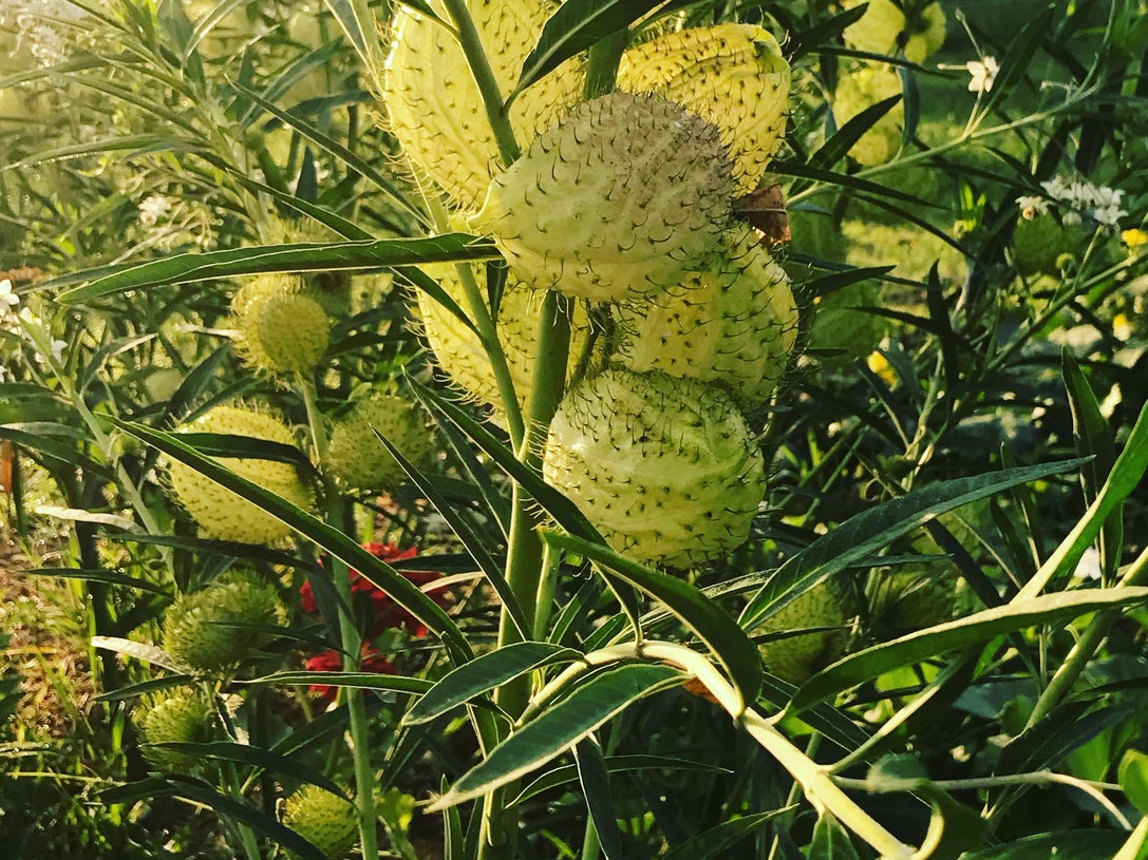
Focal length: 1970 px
the narrow green leaf @ (274,262) camera distance ... 49.2 cm
camera distance difference point (682,435) vs the drooping leaf @ (560,724) ... 8.5 cm
direct distance the narrow green leaf @ (274,262)–the spiky seed pod @ (610,198) ... 8.6 cm
viewer distance to the spiky seed pod @ (610,198) ... 50.5 cm
camera-to-point (588,8) distance ... 50.6 cm
sensor-to-point (629,451) distance ... 53.6 cm
